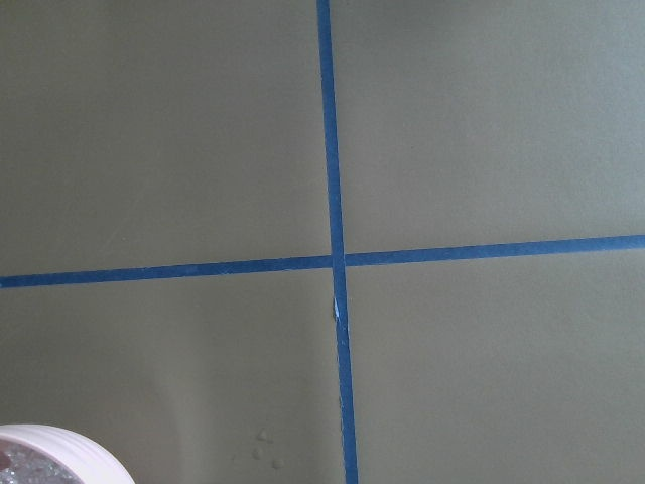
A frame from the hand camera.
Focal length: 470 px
How far would I have to move to get from point [264, 458] to point [182, 171] in a straight line (inches)? No need to be exact. Answer: About 9 in
Estimate how far from the lens point [264, 458] is. Answer in inches. No need to be exact. Answer: About 14 in
Is point [182, 171] in excess of 10 in from the lens? Reply YES or NO. Answer: YES
depth from camera for point [476, 93]
Answer in inches. No need to be exact. Answer: About 15 in
Give the depth of point [8, 325] relative to the camera. Answer in inches. No need to be exact. Answer: About 15 in
